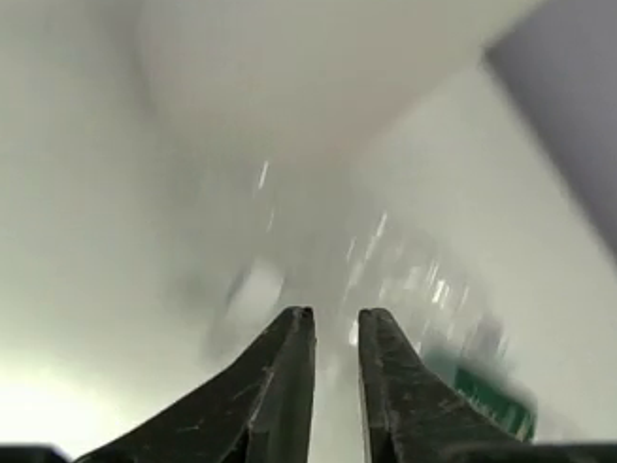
Which is closer to the camera if you compare the spot at pixel (165, 120) and the spot at pixel (536, 373)? -> the spot at pixel (165, 120)
How much deeper does the spot at pixel (400, 138) sit in the image than the spot at pixel (321, 299)? -> approx. 14 centimetres
Which lies at the greater depth: the spot at pixel (131, 4) or the spot at pixel (442, 159)? -> the spot at pixel (442, 159)
